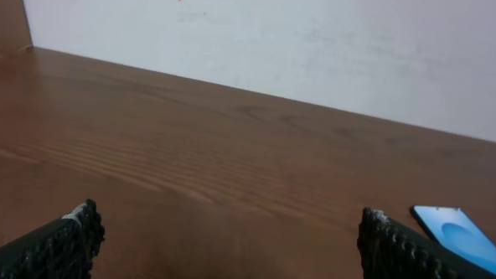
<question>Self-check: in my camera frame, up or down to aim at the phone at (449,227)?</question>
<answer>down</answer>
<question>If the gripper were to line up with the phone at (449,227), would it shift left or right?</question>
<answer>right</answer>
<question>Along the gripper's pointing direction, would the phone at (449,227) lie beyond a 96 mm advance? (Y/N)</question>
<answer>Y</answer>
